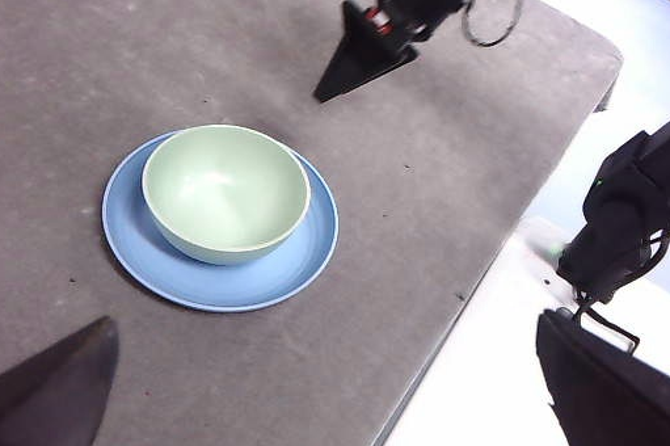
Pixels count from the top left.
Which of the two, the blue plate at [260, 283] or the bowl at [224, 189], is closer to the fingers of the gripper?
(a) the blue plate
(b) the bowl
a
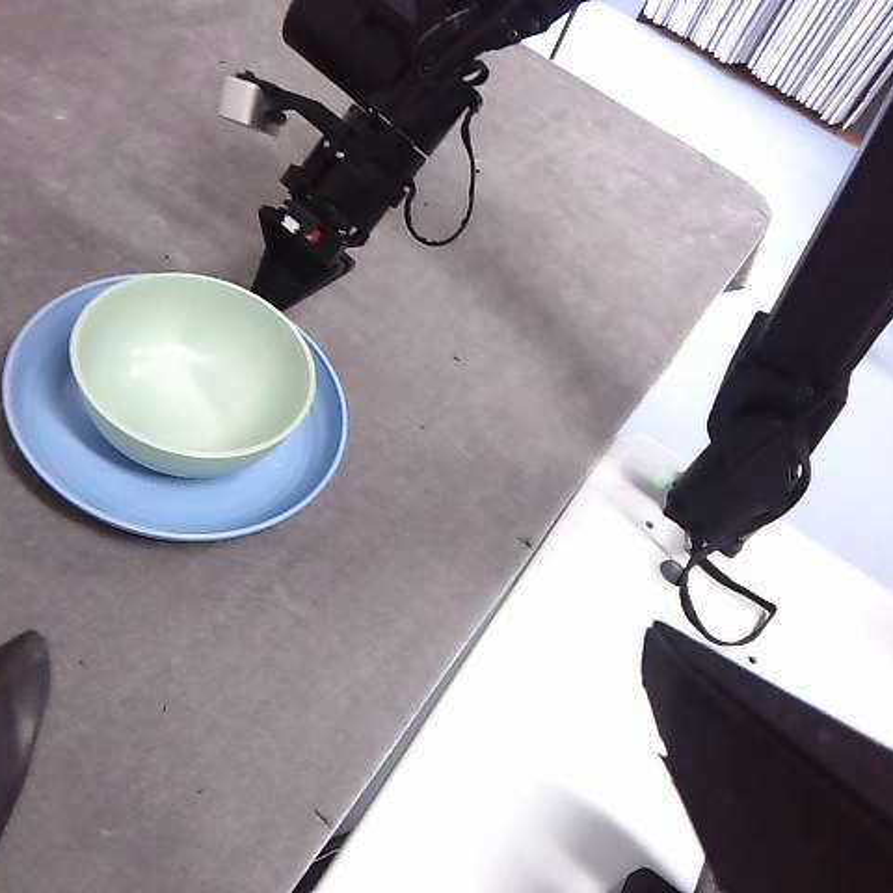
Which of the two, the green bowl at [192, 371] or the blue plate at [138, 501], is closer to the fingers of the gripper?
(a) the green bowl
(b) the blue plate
b
